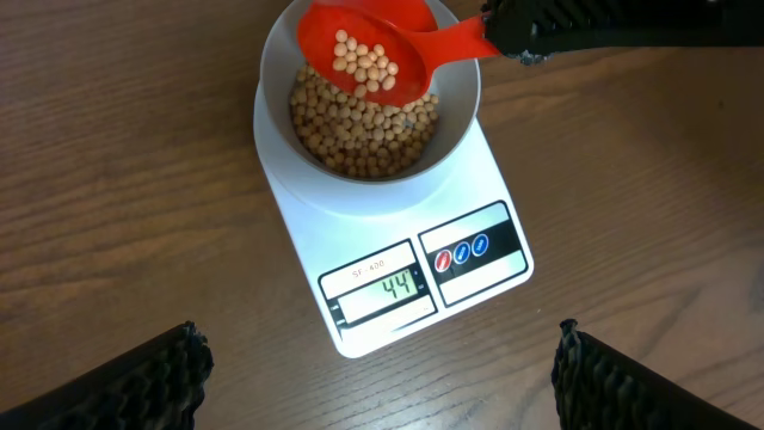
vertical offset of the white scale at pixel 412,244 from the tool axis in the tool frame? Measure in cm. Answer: Down by 6.2cm.
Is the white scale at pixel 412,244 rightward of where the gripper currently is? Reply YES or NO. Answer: YES.
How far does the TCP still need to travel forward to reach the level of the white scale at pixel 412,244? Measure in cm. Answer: 15.9cm.
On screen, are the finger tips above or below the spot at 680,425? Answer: Above.
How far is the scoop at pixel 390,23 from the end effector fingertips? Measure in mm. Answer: 149mm.
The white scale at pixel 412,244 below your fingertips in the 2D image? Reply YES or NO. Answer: NO.
